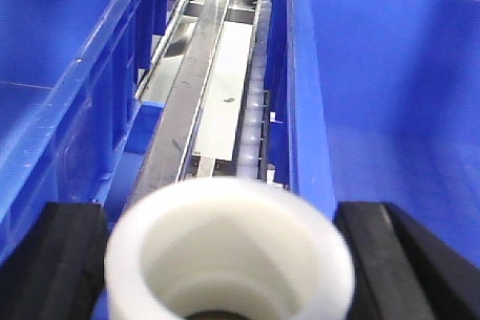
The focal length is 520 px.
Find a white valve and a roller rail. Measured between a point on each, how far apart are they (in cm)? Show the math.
White valve: pixel (228, 268), depth ≈ 11.0 cm
Roller rail: pixel (251, 103), depth ≈ 63.8 cm
Gap across the image ≈ 4.9 cm
Depth gap = 63.8 - 11.0 = 52.8 cm
Straight-line distance = √(gap across the image² + depth gap²) = √(4.9² + 52.8²) = 53.0 cm
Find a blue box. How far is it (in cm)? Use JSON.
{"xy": [418, 137], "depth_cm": 56.5}
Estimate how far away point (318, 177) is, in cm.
25.0
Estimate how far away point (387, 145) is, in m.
0.552
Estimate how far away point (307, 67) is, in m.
0.343
